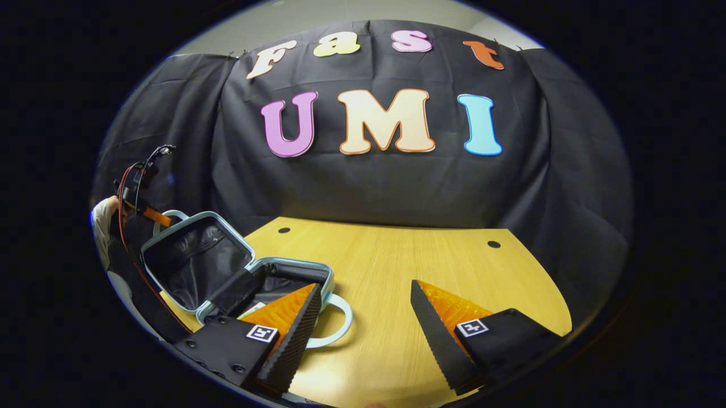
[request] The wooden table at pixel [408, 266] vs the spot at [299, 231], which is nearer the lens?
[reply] the wooden table at pixel [408, 266]
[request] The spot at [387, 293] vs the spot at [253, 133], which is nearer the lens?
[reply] the spot at [387, 293]
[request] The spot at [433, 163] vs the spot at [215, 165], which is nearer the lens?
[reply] the spot at [433, 163]
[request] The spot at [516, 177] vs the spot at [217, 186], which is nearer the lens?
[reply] the spot at [516, 177]
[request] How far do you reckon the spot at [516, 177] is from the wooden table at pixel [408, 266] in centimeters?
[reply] ~67.5 cm
